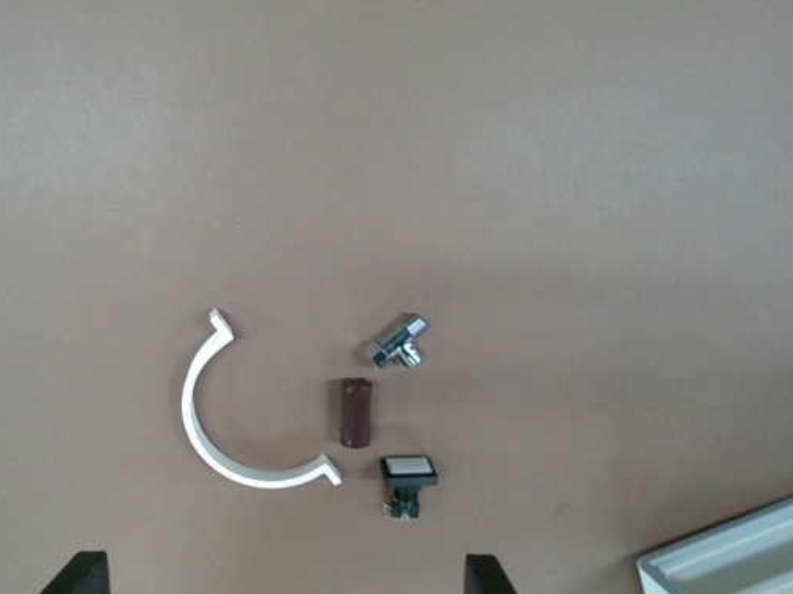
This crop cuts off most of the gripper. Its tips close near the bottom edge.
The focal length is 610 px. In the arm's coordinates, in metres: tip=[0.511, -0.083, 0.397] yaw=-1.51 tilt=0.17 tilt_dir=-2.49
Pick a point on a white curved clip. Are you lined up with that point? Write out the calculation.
White curved clip: pixel (259, 478)
Where the gripper would land: (269, 327)
Error right in the picture ~ -0.017 m
Error up in the picture ~ -0.143 m
Picture right, in the arm's axes = (cos(yaw), sin(yaw)) = (cos(-1.51), sin(-1.51)) = (0.061, -0.998)
Picture up, in the arm's axes = (-sin(yaw), cos(yaw)) = (0.998, 0.061)
Move = error right * picture right + error up * picture up = -0.017 * (0.061, -0.998) + (-0.143) * (0.998, 0.061) = (-0.144, 0.008) m
Target = tip + move = (0.511, -0.083) + (-0.144, 0.008) = (0.367, -0.075) m
Length of the move = sqrt((-0.144)**2 + 0.008**2) = 0.144 m
Lined up (within 0.02 m)? 0.144 >= 0.02, so no
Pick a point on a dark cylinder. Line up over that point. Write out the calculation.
Dark cylinder: pixel (356, 391)
Where the gripper would land: (269, 327)
Error right in the picture ~ 0.077 m
Error up in the picture ~ -0.059 m
Picture right, in the arm's axes = (cos(yaw), sin(yaw)) = (cos(-1.51), sin(-1.51)) = (0.061, -0.998)
Picture up, in the arm's axes = (-sin(yaw), cos(yaw)) = (0.998, 0.061)
Move = error right * picture right + error up * picture up = 0.077 * (0.061, -0.998) + (-0.059) * (0.998, 0.061) = (-0.054, -0.080) m
Target = tip + move = (0.511, -0.083) + (-0.054, -0.080) = (0.457, -0.163) m
Length of the move = sqrt((-0.054)**2 + (-0.080)**2) = 0.097 m
Lined up before moving (within 0.02 m)? 0.097 >= 0.02, so no
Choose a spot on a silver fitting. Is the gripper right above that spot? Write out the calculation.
Silver fitting: pixel (394, 345)
Where the gripper would land: (269, 327)
Error right in the picture ~ 0.112 m
Error up in the picture ~ -0.018 m
Picture right, in the arm's axes = (cos(yaw), sin(yaw)) = (cos(-1.51), sin(-1.51)) = (0.061, -0.998)
Picture up, in the arm's axes = (-sin(yaw), cos(yaw)) = (0.998, 0.061)
Move = error right * picture right + error up * picture up = 0.112 * (0.061, -0.998) + (-0.018) * (0.998, 0.061) = (-0.011, -0.113) m
Target = tip + move = (0.511, -0.083) + (-0.011, -0.113) = (0.500, -0.196) m
Length of the move = sqrt((-0.011)**2 + (-0.113)**2) = 0.114 m
Lined up (within 0.02 m)? 0.114 >= 0.02, so no
